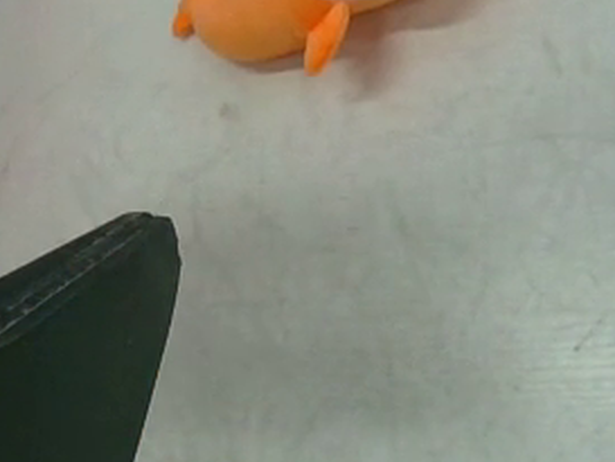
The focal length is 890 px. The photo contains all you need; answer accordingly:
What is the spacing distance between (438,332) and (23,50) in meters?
0.41

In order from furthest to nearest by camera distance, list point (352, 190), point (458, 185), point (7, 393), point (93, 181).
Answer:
point (93, 181)
point (352, 190)
point (458, 185)
point (7, 393)

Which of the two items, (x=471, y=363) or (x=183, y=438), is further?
(x=183, y=438)

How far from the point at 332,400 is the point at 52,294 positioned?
39.9 cm

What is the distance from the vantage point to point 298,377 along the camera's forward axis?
0.51 meters

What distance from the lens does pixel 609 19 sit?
1.533 feet

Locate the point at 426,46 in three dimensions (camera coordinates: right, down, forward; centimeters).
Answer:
(7.2, -11.1, 52.3)

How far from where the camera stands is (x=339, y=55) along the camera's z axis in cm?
55.3

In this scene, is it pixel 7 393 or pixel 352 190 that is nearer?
pixel 7 393

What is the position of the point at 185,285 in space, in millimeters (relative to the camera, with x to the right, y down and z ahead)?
(-73, 32, 568)

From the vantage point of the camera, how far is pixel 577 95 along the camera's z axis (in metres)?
0.47

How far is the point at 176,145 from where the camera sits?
60.0 centimetres

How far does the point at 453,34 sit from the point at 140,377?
41.3 cm

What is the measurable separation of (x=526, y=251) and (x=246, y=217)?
0.18 metres

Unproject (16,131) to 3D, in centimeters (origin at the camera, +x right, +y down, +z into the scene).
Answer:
(-21.2, -7.5, 68.0)

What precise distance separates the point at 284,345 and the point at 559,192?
0.18 m

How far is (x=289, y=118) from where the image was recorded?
56.0 cm

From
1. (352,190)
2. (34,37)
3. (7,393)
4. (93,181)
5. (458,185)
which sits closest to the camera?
(7,393)

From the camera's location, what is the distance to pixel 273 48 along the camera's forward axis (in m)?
0.54

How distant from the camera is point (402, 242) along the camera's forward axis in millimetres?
500

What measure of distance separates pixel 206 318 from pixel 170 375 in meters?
0.04

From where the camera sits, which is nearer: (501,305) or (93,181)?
(501,305)

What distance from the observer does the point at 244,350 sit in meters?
0.54
